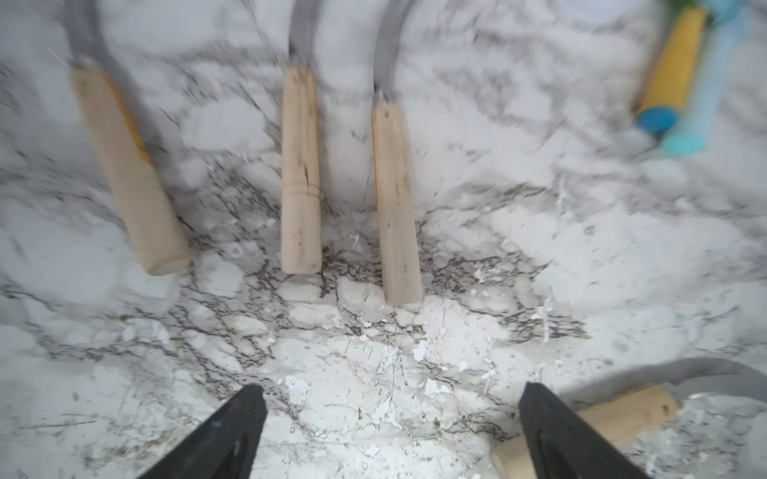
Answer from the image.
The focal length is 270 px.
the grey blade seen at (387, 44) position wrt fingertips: Right by 0.0 cm, up by 12.2 cm and forward by 17.9 cm
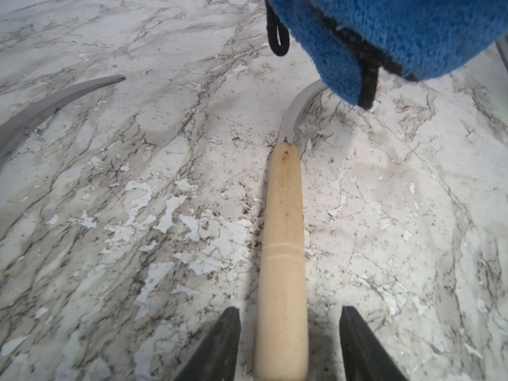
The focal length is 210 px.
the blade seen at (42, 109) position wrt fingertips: Left by 21.5 cm, up by 6.6 cm and forward by 13.9 cm
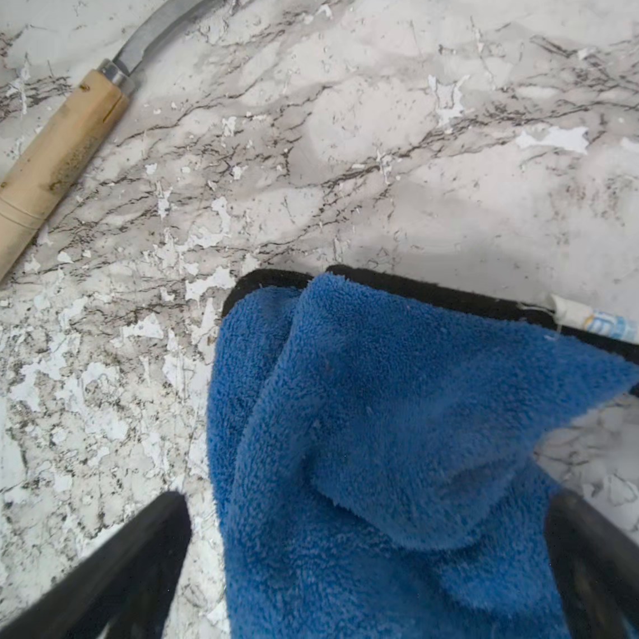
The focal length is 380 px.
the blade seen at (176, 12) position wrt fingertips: Left by 10.3 cm, up by 12.9 cm and forward by 19.0 cm
